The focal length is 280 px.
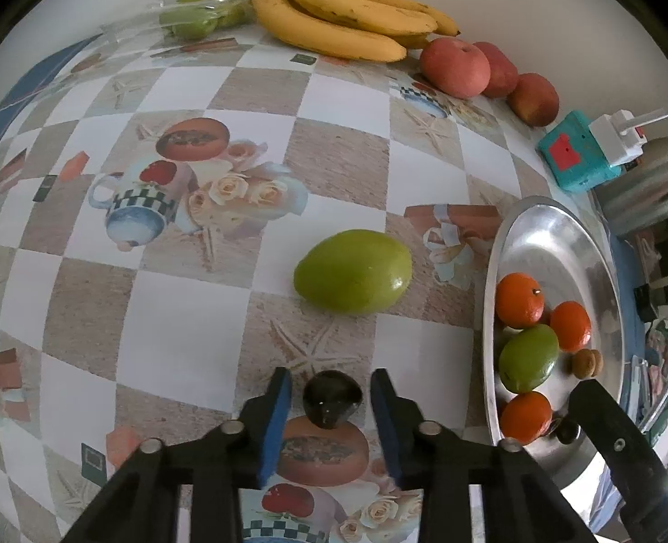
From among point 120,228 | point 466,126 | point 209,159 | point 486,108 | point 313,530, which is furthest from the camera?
point 486,108

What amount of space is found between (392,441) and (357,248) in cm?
7.5

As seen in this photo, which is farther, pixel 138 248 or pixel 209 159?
pixel 209 159

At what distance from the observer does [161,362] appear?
11.1cm

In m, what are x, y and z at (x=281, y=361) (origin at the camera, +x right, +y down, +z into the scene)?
(-0.025, 0.042, 0.124)

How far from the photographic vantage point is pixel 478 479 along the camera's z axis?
0.055 m

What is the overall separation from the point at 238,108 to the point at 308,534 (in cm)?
26.4

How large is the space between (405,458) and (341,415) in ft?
0.162

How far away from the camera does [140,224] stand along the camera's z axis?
128 millimetres

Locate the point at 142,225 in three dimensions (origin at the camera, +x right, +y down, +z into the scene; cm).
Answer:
(-10.6, -2.9, 12.8)

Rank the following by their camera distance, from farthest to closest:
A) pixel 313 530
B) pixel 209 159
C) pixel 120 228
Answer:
pixel 209 159, pixel 120 228, pixel 313 530

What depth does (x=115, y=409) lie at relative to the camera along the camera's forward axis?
0.315ft

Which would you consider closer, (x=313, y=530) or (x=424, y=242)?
(x=313, y=530)

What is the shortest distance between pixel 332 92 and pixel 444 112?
0.336 feet

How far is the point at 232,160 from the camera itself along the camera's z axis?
150 millimetres

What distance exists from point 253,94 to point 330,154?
3.15 inches

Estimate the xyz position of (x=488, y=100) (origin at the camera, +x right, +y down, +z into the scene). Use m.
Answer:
(0.185, -0.213, 0.253)

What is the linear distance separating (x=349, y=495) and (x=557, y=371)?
18.7 centimetres

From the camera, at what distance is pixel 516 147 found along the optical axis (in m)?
0.228

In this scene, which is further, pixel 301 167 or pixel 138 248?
pixel 301 167

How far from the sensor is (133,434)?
0.095 meters

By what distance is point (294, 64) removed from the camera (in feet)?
0.618

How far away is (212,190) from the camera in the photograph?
14.2 cm
